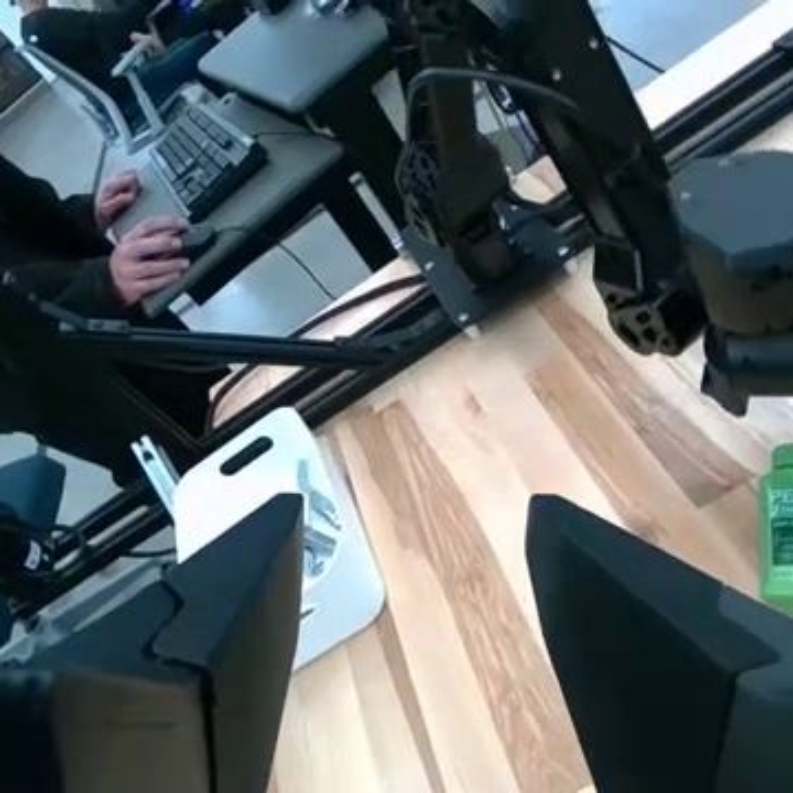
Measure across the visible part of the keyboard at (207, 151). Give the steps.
Real size ≈ 13.9 cm
Endpoints: (172, 187), (233, 126)
Size in pixels = √((233 − 172)² + (187 − 126)²) = 86 px
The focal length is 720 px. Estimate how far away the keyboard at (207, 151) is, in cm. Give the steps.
Depth = focal length × real size / size in pixels = 720 × 13.9 / 86 = 116.4 cm
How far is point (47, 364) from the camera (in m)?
0.62
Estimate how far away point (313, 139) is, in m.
1.03
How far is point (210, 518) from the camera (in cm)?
63.1
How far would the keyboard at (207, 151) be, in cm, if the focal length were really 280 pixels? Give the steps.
Depth = focal length × real size / size in pixels = 280 × 13.9 / 86 = 45.3 cm
